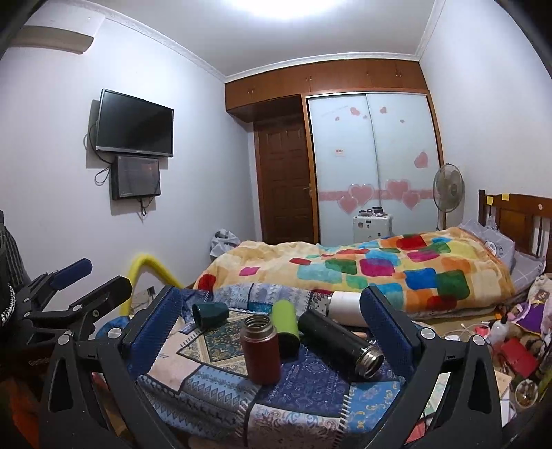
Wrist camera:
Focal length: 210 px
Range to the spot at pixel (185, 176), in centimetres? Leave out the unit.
180.8
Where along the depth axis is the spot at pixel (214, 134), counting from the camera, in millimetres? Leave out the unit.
2227
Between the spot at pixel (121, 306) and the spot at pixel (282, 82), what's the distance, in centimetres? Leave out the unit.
274.5
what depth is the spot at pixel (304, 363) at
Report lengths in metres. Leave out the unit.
0.349
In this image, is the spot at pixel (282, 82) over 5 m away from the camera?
No
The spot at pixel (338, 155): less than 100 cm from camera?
No
